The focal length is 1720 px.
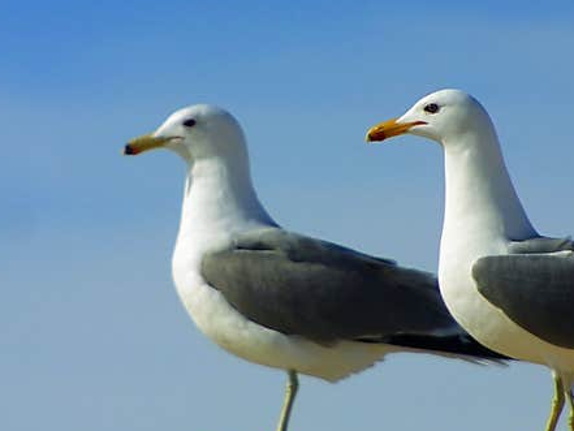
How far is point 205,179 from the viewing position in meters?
16.2

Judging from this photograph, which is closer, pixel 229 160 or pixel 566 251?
pixel 566 251

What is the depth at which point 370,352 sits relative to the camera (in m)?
15.2

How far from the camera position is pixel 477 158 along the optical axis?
13.7 metres

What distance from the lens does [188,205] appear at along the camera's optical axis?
16.3 meters

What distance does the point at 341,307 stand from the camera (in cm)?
1508

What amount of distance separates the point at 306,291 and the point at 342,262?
53cm

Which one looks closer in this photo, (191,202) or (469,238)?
(469,238)

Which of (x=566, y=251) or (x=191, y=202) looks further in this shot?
(x=191, y=202)

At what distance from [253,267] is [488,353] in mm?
2208

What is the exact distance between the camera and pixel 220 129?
16459 millimetres

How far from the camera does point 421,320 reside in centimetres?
1510

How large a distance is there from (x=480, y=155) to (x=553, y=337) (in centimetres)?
165

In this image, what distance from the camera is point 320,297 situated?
15099mm

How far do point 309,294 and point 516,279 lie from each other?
8.76 feet

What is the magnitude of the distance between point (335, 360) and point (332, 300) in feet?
1.80

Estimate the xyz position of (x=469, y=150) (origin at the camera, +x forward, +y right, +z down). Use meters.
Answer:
(13.77, 1.46, -0.52)

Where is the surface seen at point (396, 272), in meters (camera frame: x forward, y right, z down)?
(15.45, 0.98, 0.52)

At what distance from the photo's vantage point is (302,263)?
15.4 meters

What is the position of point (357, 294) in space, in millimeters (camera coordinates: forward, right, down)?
(15160, 621, 701)

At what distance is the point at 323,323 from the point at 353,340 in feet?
1.06
